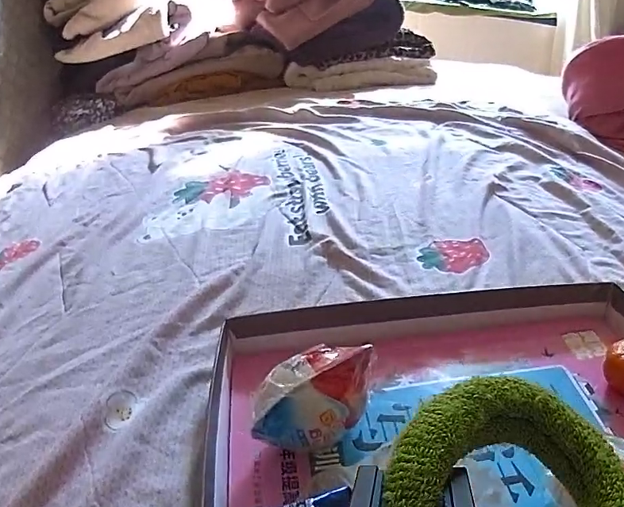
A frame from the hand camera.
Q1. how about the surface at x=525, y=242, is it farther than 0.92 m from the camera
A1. Nope

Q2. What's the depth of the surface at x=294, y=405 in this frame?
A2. 23.5 cm

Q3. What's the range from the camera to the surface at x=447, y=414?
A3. 11.1 cm

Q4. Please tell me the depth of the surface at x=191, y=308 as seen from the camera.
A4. 38.6 cm

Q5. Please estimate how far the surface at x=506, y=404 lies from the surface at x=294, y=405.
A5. 14.0 cm

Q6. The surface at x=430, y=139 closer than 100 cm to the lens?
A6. Yep

